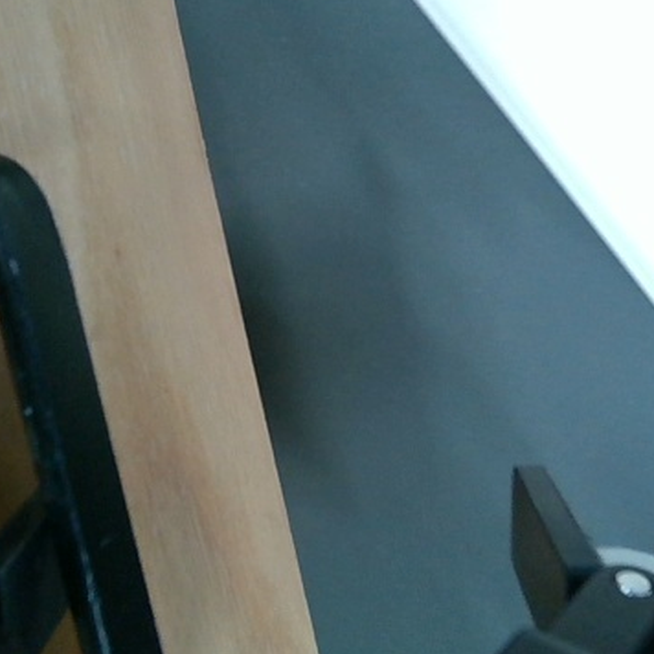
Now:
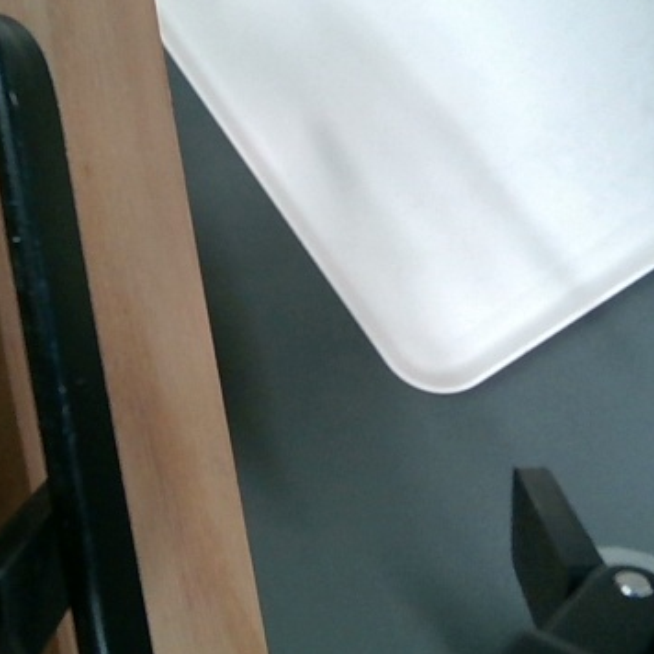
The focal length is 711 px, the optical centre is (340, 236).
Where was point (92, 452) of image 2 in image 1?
on the gripper
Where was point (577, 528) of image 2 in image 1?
on the gripper
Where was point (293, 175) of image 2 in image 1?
[563, 134]
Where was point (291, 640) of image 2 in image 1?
hidden
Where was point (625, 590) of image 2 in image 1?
on the gripper
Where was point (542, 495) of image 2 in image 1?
on the gripper
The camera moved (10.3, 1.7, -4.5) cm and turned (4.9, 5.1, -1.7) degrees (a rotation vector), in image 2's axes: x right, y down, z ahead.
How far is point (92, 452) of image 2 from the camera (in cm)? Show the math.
In image 1: it moves with the camera, so can't triangulate
Depth by eye: about 12.2 cm
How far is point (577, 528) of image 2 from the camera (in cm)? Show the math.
In image 1: it moves with the camera, so can't triangulate
Depth by eye: about 11.4 cm
